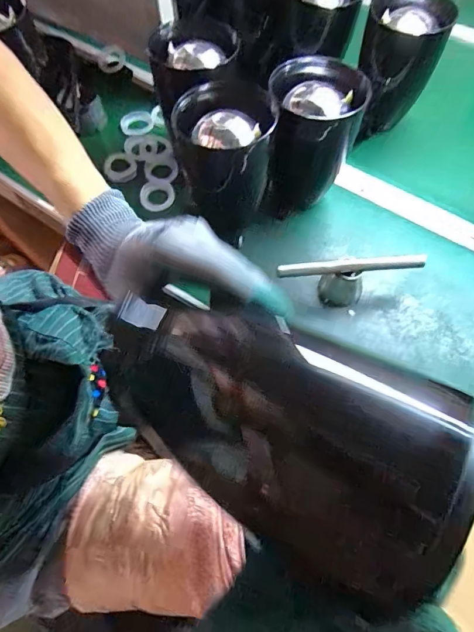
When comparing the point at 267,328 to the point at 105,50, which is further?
the point at 105,50

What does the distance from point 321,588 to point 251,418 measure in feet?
0.28

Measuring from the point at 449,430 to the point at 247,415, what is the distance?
10.1 cm

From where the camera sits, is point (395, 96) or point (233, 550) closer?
point (233, 550)

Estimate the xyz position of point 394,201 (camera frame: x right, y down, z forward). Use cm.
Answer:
(26.5, -19.2, 66.0)

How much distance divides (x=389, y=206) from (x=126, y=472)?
0.57m

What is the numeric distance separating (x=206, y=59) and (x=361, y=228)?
342mm

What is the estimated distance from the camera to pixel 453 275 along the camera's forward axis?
595mm

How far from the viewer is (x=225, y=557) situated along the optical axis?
1.044 ft

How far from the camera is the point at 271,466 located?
21.0 centimetres

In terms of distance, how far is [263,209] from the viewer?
2.146ft

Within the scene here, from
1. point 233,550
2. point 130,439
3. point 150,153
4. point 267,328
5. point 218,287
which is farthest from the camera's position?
point 150,153

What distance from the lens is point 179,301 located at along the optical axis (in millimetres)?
258

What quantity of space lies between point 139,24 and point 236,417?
0.85 m

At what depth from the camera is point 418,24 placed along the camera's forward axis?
0.59 meters

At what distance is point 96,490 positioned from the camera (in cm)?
39.5

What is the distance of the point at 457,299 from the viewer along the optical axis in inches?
22.66

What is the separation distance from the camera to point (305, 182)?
0.60 m

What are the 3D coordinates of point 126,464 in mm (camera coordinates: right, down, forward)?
(-122, 163, 432)

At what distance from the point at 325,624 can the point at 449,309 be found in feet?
1.62

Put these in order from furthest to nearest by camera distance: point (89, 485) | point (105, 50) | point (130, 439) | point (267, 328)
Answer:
point (105, 50) > point (130, 439) > point (89, 485) > point (267, 328)

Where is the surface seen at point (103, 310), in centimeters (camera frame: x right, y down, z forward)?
(-16.1, -0.7, 47.2)
